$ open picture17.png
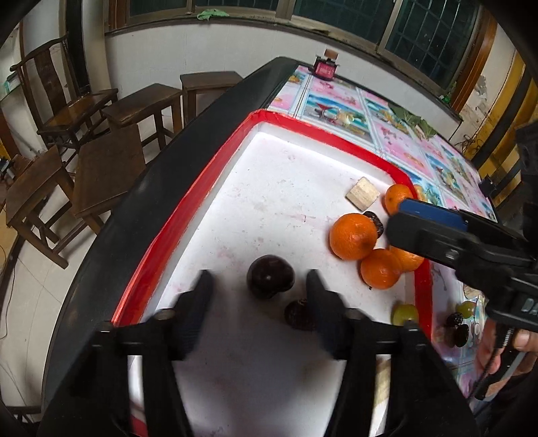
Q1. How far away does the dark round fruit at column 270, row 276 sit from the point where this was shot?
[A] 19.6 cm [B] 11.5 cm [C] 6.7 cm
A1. [B] 11.5 cm

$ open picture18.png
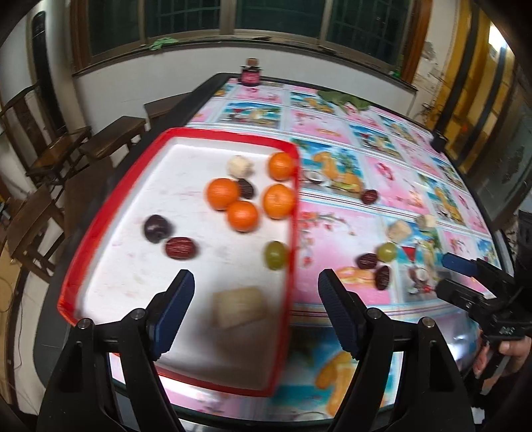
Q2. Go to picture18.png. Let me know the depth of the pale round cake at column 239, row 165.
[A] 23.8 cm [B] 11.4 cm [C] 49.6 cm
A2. [A] 23.8 cm

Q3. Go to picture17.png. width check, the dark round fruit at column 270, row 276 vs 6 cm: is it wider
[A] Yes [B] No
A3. [B] No

